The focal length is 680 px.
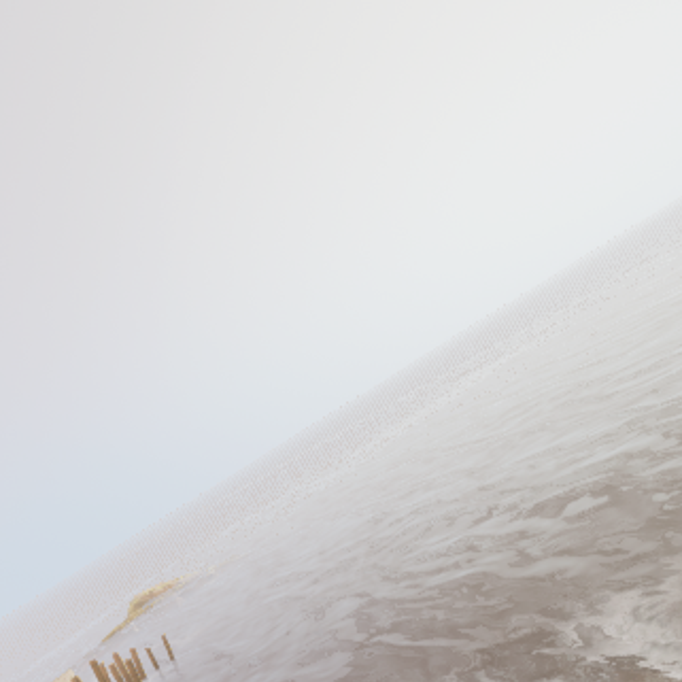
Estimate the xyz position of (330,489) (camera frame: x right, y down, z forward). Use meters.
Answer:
(-1.21, 14.23, 63.97)

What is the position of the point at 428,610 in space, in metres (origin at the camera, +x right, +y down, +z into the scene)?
(2.43, 7.80, 19.56)

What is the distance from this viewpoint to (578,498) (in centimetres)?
2148

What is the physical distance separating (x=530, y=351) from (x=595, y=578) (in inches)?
2602

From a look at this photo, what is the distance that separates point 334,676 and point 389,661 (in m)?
2.12

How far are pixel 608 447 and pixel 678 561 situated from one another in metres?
11.0

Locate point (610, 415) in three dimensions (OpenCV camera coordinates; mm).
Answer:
(11179, 3207, 29189)

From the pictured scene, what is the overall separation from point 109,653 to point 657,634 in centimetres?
4344

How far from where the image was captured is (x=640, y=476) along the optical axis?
2019cm

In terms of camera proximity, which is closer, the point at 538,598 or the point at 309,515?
the point at 538,598

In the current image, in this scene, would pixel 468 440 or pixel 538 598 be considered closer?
pixel 538 598

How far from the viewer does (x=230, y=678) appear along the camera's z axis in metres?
24.2

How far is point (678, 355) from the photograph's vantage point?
107ft

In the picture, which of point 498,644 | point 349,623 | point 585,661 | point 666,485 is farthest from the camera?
point 349,623

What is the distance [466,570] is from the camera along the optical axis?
68.9 ft

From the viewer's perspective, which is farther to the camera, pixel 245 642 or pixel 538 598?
pixel 245 642

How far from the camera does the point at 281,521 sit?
205 feet

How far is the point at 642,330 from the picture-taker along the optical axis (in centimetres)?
4616

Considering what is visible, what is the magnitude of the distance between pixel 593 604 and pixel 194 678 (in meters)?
18.8

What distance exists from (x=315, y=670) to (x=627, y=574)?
9915 millimetres

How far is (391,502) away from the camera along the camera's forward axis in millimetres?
39173

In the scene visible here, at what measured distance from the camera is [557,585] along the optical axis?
1637cm

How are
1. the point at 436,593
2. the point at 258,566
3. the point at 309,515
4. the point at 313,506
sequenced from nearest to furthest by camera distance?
the point at 436,593 < the point at 258,566 < the point at 309,515 < the point at 313,506
